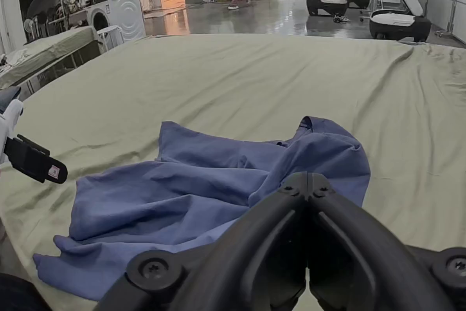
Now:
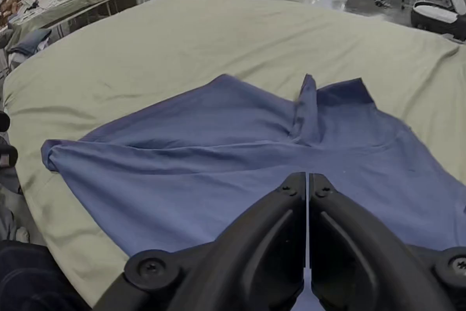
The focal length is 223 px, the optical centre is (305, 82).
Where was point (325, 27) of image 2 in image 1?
[275, 54]
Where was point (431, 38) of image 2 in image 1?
[383, 46]
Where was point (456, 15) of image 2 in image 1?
[413, 17]
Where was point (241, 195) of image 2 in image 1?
[193, 227]
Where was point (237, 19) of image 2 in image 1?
[191, 60]
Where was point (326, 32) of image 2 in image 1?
[275, 59]
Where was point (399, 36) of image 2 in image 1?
[349, 50]
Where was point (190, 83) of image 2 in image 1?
[147, 128]
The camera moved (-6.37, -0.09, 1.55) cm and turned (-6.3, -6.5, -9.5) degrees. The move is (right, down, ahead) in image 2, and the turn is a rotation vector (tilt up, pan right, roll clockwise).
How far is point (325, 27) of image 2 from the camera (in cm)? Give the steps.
In image 1: (275, 54)
Lens distortion: small
Corrected for the turn = (275, 54) rotated by (6.3, 6.5, 9.5) degrees = (307, 26)
Disparity in x = 307 - 325 = -18 px
Pixels from centre = 307 - 305 = 2 px
Depth = (focal length * move right - pixels from centre * move ahead) / disparity = (223 * (-6.37) - 2 * 1.55) / (-18) = (-1420.51 - 3.1) / (-18) = -1423.61 / (-18) = 79.1 cm
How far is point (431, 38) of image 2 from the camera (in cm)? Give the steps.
In image 1: (383, 46)
Lens distortion: too large to triangulate
Estimated depth ≈ 83.2 cm
